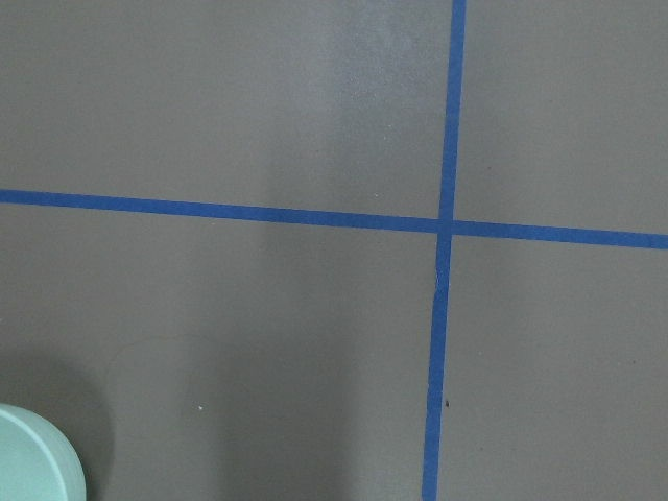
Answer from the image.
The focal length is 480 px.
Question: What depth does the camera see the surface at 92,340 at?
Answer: The distance between the lens and the surface at 92,340 is 13.7 inches.

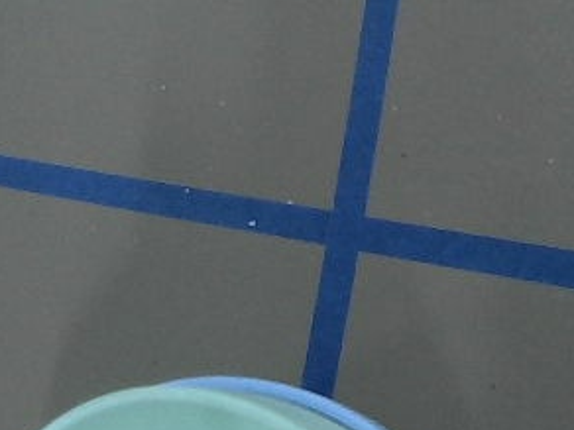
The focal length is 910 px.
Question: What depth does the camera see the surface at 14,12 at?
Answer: The distance between the lens and the surface at 14,12 is 11.9 inches.

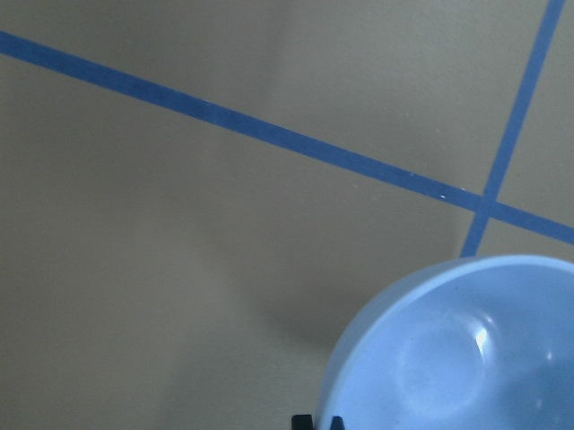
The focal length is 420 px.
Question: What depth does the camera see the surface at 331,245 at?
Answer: The distance between the lens and the surface at 331,245 is 8.9 inches.

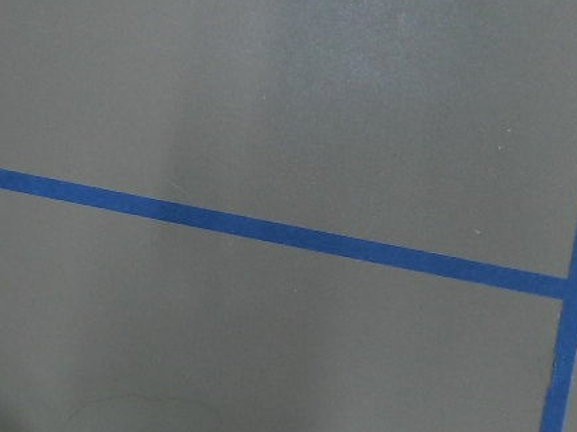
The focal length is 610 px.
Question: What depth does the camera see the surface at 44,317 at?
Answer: The distance between the lens and the surface at 44,317 is 11.9 inches.

